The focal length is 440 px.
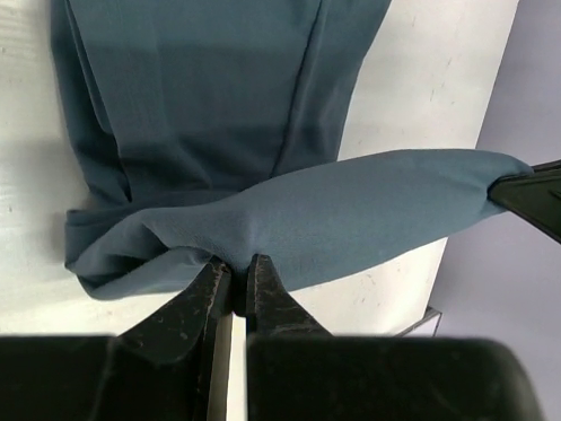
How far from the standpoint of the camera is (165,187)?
0.921 feet

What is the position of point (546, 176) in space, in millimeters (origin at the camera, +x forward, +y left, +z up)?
(283, -166, 21)

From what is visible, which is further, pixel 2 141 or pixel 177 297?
pixel 2 141

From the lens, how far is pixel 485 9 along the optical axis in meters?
0.548

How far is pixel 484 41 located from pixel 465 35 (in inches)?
2.35

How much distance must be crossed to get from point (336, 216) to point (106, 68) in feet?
0.472

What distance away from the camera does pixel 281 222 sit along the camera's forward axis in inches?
6.45

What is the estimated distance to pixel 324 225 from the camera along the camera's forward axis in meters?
0.179

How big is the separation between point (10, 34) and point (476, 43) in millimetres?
533

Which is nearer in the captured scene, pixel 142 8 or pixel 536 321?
pixel 142 8

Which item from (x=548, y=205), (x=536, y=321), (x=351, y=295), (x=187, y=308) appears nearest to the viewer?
(x=187, y=308)

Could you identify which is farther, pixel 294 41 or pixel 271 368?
pixel 294 41

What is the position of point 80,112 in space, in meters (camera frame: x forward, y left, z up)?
(0.232, 0.107, 0.053)

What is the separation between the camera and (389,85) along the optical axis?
0.450m

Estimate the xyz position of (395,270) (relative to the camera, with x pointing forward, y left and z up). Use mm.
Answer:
(620, -159, -83)

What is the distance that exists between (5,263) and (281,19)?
232 mm

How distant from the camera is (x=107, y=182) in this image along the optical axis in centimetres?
25.2

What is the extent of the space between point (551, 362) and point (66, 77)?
2.596 ft

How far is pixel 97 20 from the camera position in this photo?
0.706 ft

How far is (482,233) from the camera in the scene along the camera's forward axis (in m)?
0.748

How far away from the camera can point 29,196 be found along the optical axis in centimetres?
23.0

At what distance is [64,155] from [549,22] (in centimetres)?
68.6

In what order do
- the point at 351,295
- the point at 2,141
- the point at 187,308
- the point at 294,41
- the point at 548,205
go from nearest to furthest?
the point at 187,308
the point at 2,141
the point at 548,205
the point at 294,41
the point at 351,295
